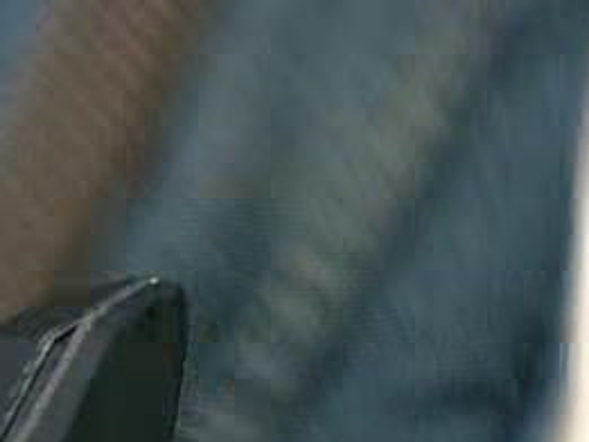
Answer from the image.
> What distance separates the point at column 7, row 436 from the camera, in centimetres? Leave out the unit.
6.5
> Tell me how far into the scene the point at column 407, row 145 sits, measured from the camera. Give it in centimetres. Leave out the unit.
14.7
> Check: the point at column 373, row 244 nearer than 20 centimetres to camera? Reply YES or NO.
YES.
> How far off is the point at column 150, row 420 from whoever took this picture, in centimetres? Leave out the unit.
8.5
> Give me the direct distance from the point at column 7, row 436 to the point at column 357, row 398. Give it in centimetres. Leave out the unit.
7.4
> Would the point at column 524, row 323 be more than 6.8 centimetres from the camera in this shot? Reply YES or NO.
YES.
